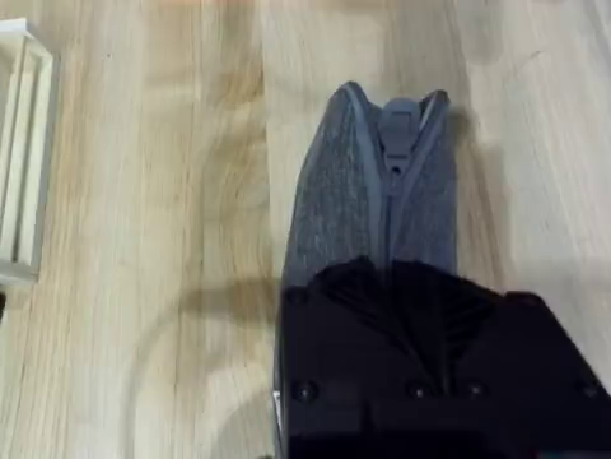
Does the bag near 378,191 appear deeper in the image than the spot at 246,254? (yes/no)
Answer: No.
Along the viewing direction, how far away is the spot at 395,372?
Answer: Roughly 13.2 cm from the viewpoint.
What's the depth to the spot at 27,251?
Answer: I'd estimate 30.1 cm.
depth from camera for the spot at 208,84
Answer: Depth: 33.4 cm.
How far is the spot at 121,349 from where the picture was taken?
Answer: It's roughly 28.9 cm from the lens.
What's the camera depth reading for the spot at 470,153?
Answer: About 30.3 cm from the camera.
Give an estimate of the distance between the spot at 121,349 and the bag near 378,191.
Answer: I get 19.8 cm.
